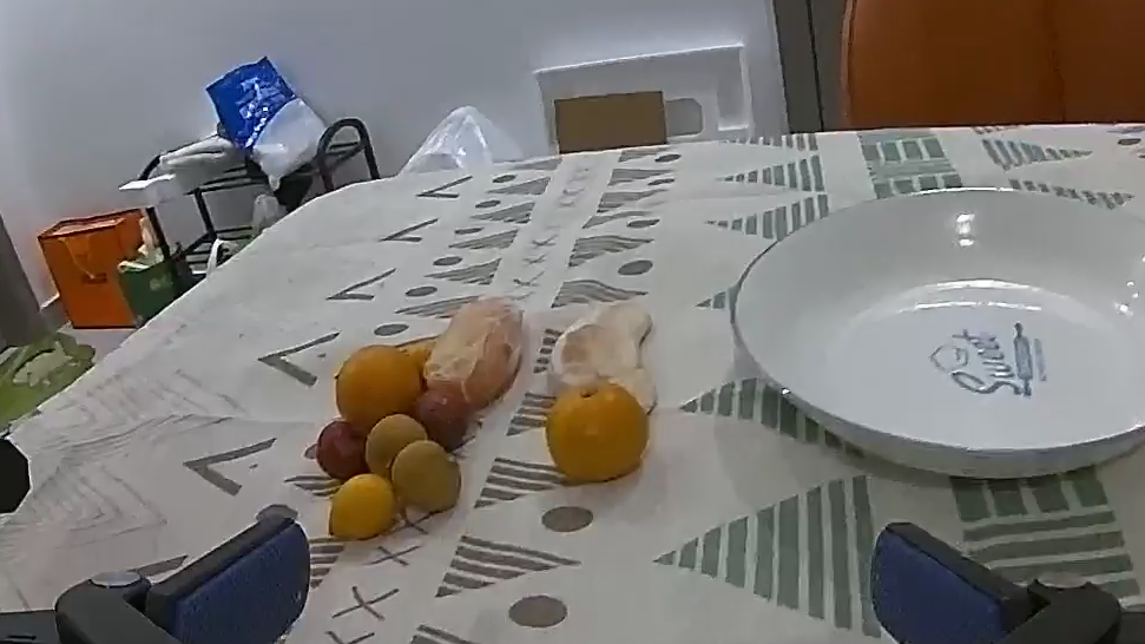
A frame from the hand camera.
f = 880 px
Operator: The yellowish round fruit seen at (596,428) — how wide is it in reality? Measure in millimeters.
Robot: 37 millimeters or so.
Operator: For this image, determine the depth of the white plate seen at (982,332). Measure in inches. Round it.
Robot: It's 14 inches away.
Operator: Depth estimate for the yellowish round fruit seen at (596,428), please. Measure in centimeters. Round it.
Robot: Approximately 32 centimeters.
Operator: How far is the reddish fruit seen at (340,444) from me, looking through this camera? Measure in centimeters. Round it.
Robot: 35 centimeters from the camera.
